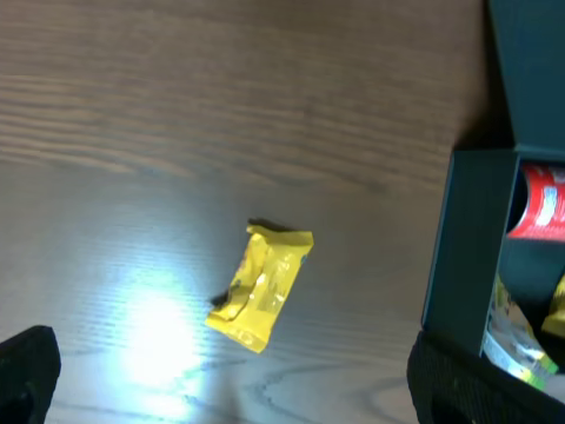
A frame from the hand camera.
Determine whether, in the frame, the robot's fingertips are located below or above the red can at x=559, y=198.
below
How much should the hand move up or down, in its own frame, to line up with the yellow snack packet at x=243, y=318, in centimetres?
down: 17.0
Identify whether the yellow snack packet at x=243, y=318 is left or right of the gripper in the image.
right
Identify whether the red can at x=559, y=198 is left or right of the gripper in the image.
right
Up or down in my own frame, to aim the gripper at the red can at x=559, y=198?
down
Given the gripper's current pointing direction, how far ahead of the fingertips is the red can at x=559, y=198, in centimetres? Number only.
20.8
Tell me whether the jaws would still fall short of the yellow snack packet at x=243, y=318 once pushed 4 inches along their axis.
yes
